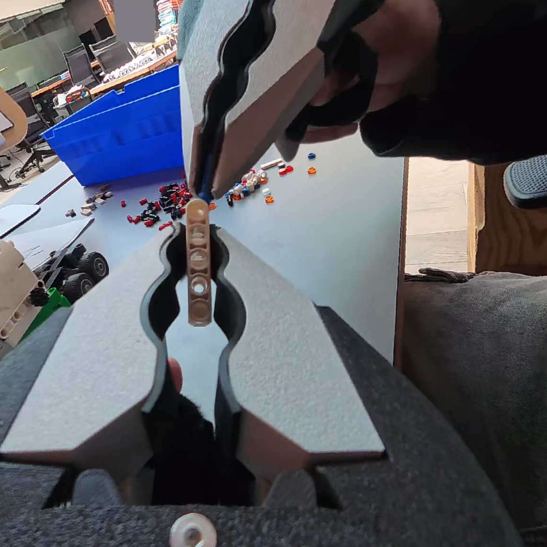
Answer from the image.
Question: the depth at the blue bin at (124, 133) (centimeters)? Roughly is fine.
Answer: approx. 51 centimeters

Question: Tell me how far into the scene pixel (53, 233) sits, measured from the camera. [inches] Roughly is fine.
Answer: approx. 19 inches

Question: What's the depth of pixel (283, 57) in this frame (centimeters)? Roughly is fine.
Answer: approx. 14 centimeters

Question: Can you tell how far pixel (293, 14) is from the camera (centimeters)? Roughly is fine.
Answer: approx. 15 centimeters

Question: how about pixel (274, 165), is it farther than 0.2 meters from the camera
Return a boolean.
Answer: true

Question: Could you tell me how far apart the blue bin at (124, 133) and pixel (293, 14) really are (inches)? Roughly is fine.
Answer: approx. 17 inches

